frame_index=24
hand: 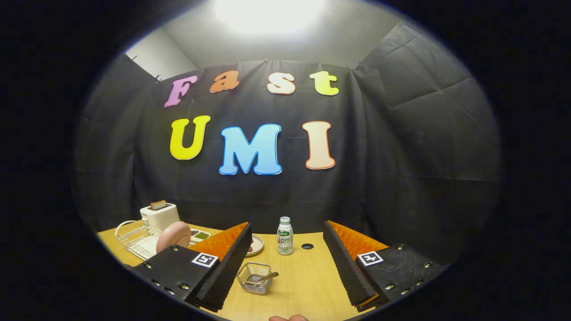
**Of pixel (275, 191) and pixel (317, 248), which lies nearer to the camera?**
Pixel (317, 248).

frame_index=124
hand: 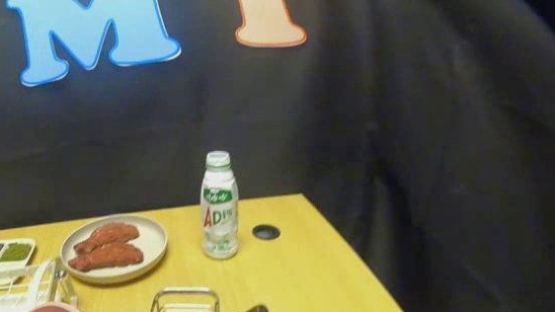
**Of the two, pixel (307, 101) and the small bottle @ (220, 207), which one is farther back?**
Pixel (307, 101).

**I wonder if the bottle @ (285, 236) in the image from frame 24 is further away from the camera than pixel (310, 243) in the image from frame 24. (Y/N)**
N.

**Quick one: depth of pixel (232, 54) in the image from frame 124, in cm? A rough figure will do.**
71 cm.

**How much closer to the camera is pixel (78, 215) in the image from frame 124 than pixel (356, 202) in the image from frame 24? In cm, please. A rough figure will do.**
11 cm.

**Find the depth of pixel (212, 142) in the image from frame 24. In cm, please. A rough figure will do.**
74 cm.

